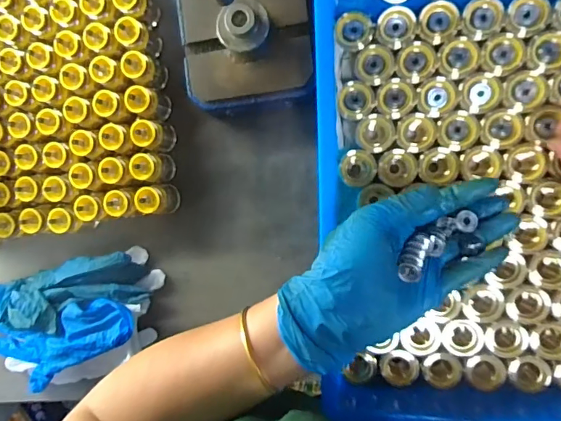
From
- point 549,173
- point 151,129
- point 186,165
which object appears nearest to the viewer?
point 549,173

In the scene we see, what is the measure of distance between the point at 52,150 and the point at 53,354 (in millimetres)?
219

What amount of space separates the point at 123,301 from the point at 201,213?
122 millimetres

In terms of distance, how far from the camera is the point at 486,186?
32.7 centimetres

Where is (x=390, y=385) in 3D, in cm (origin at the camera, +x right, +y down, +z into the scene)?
(9.2, 14.8, 38.8)

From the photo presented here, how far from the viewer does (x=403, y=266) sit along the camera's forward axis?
308 millimetres

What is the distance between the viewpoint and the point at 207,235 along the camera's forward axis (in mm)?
458

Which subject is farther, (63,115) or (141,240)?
(141,240)

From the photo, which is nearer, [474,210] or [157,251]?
[474,210]

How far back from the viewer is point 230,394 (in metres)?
0.307

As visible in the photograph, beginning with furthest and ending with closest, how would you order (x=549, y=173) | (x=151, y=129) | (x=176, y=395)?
1. (x=151, y=129)
2. (x=549, y=173)
3. (x=176, y=395)

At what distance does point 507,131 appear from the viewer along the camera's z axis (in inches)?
14.42

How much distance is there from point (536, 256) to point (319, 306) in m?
0.195

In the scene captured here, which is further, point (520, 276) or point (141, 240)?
point (141, 240)

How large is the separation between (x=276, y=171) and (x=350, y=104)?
0.317 ft

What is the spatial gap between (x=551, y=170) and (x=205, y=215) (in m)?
0.305

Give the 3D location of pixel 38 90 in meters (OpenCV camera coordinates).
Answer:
(-0.236, -0.117, 0.418)

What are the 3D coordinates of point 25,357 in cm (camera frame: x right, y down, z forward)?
(-28.0, 16.1, 47.2)

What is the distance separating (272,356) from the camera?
0.299 meters

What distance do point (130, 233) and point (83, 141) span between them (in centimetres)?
11.9

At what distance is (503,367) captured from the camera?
37.5cm

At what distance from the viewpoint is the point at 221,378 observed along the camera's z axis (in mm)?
304

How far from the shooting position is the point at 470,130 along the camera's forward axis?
367 mm
